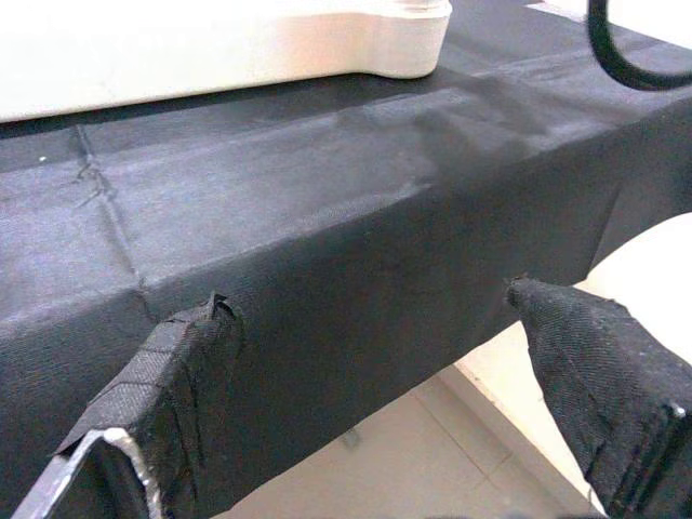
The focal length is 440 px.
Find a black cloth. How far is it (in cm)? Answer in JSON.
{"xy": [361, 211], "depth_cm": 17.2}
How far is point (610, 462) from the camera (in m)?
0.070
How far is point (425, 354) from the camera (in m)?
0.224
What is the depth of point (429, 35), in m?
0.256
